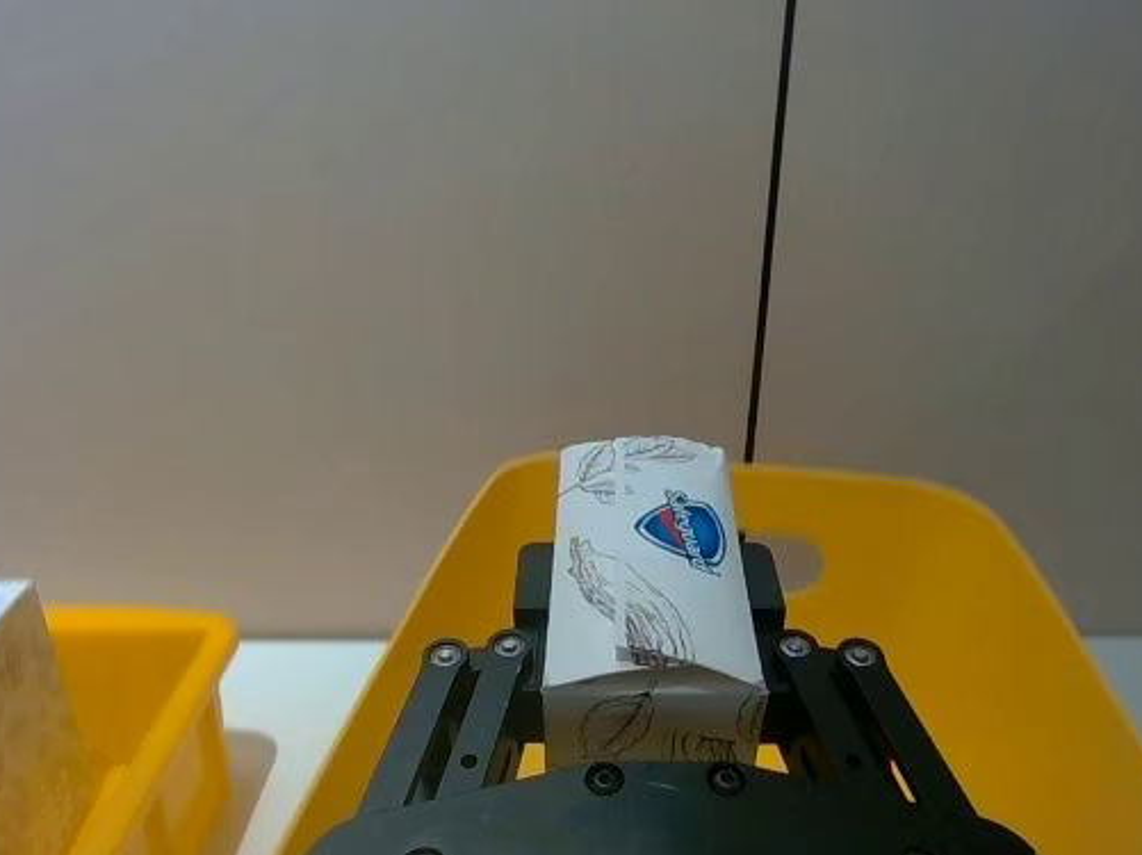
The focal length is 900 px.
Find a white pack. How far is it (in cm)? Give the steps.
Pixel: (655, 571)
Edges: (549, 604), (749, 595)
Span in pixels = sqrt((749 - 549)**2 + (604 - 595)**2) = 200 px
True span ~ 3.4 cm
Distance from the camera = focal length * true span / span in pixels = 900 * 3.4 / 200 = 15.3 cm
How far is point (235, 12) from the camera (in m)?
0.342
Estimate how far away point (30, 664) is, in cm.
30.1
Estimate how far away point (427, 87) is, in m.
0.355
